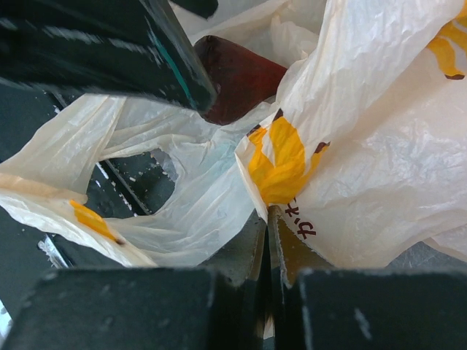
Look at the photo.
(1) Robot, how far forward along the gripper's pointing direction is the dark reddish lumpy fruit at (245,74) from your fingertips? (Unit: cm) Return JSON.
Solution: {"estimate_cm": 8}
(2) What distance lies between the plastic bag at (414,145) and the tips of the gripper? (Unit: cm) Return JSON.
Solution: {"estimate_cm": 7}
